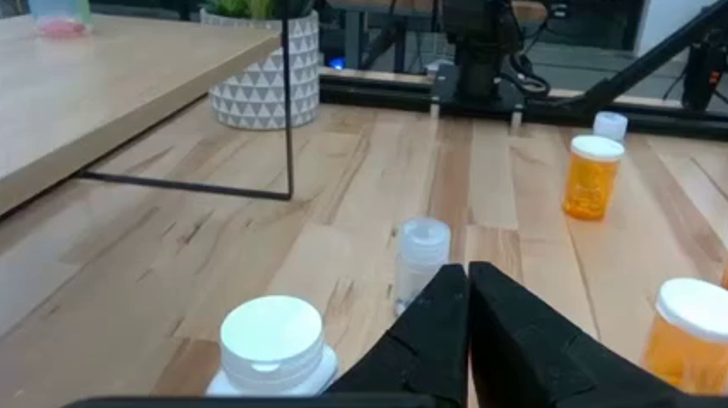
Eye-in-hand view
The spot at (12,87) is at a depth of 280 millimetres.
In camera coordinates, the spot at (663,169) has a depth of 590 millimetres.
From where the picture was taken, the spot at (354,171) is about 560 millimetres away.
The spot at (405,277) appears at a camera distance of 343 millimetres.
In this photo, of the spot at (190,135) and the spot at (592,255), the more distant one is the spot at (190,135).
